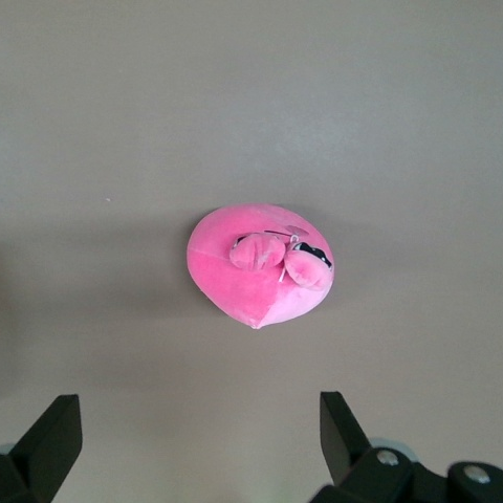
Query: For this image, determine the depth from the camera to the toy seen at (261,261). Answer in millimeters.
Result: 399
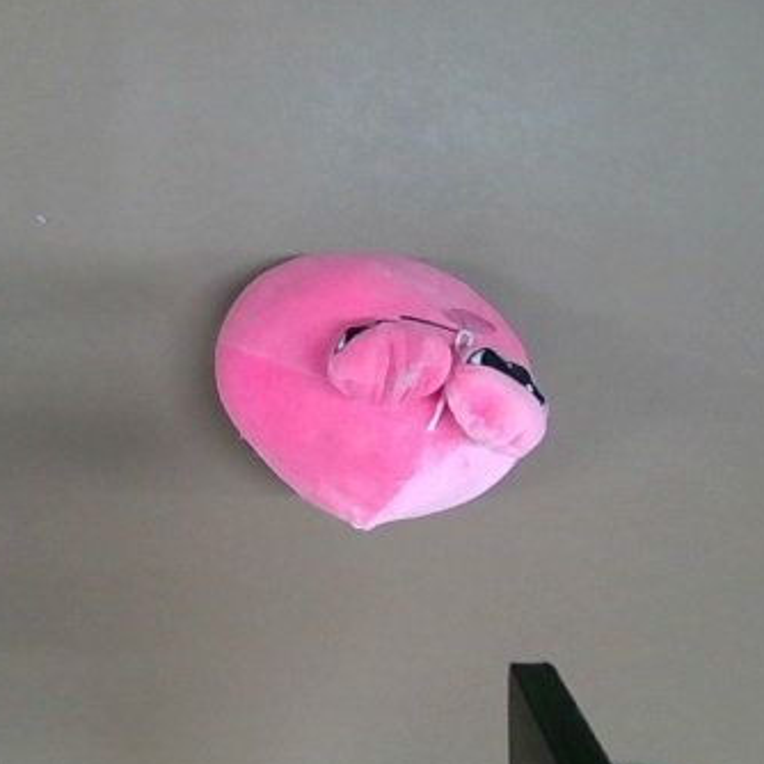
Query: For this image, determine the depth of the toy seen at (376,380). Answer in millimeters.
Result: 403
